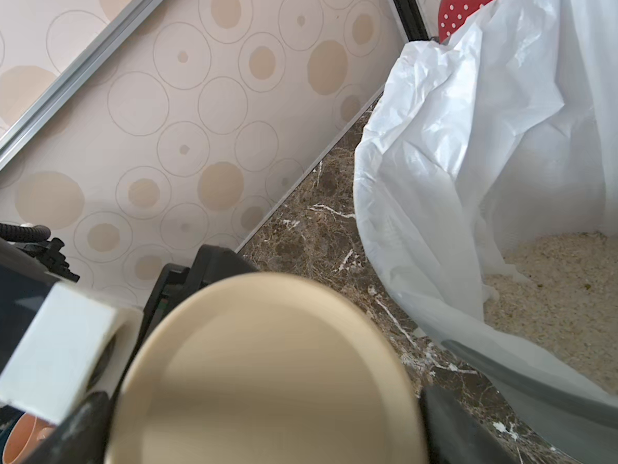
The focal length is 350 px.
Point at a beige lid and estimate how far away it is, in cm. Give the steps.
Location: (266, 422)
Opposite edges: (118, 398), (415, 398)
Size in the image = 415 - 118 = 297 px
Physical size ≈ 7.4 cm
Depth = focal length * physical size / size in the image = 350 * 7.4 / 297 = 8.7 cm
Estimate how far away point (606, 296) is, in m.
0.33
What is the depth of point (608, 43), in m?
0.24
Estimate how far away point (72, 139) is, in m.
0.60
